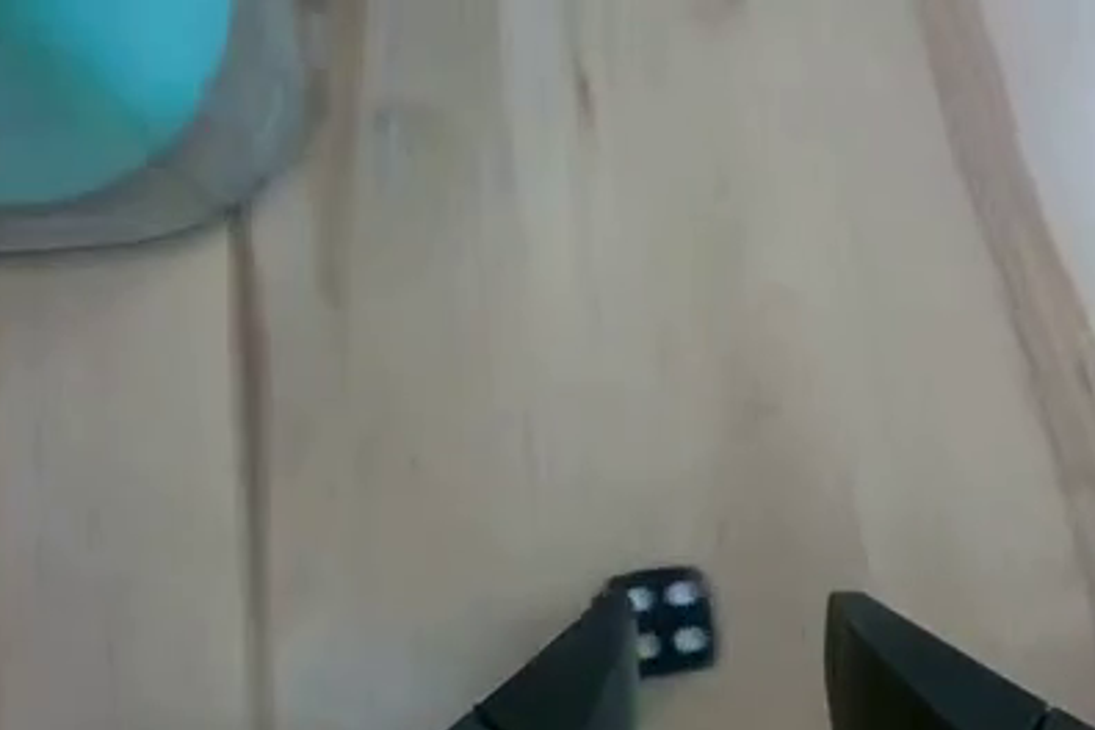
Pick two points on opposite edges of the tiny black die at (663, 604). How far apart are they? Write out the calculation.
Actual size ~ 1.4 cm
Edge pixels: (655, 567), (678, 672)
Size in the image = sqrt((678 - 655)**2 + (672 - 567)**2) = 107 px
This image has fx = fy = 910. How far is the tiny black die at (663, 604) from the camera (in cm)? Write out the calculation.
Distance from the camera = focal length * actual size / size in the image = 910 * 1.4 / 107 = 11.9 cm
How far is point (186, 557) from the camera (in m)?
0.122
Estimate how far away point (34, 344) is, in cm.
12.6
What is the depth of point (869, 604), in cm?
10.4
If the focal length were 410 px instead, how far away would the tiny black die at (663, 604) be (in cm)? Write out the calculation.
Distance from the camera = focal length * actual size / size in the image = 410 * 1.4 / 107 = 5.4 cm
